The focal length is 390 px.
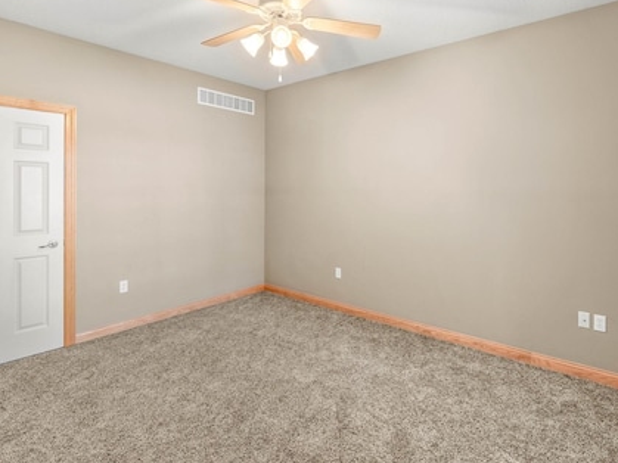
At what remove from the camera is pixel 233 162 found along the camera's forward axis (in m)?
4.74

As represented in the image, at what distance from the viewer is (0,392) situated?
9.40ft

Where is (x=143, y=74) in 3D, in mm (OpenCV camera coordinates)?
(-1599, -1554, 3880)

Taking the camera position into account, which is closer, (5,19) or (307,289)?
(5,19)

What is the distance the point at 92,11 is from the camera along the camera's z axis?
2879mm

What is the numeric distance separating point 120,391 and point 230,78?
3308mm

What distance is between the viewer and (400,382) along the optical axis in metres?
2.82

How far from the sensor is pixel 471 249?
3.30 metres

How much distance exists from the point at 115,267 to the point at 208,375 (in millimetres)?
1545

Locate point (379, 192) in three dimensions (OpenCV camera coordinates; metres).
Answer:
(0.74, -0.41, 3.92)

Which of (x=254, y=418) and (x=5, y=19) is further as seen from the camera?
(x=5, y=19)

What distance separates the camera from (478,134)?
10.3 feet

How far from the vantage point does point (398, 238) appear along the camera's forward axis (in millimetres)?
3818

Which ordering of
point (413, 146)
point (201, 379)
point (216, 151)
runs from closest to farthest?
point (201, 379)
point (413, 146)
point (216, 151)

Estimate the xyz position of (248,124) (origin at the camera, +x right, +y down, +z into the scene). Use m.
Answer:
(-0.73, -1.34, 4.84)

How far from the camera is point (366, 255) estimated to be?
4107 millimetres

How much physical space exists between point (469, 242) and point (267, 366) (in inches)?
76.3

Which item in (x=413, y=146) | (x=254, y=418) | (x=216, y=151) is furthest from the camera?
(x=216, y=151)

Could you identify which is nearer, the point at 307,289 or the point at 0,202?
the point at 0,202

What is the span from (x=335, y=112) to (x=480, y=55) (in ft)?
5.34

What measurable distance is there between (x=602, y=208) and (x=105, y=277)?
413cm

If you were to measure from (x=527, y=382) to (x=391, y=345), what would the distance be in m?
1.09

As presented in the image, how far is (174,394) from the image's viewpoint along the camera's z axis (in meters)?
2.77
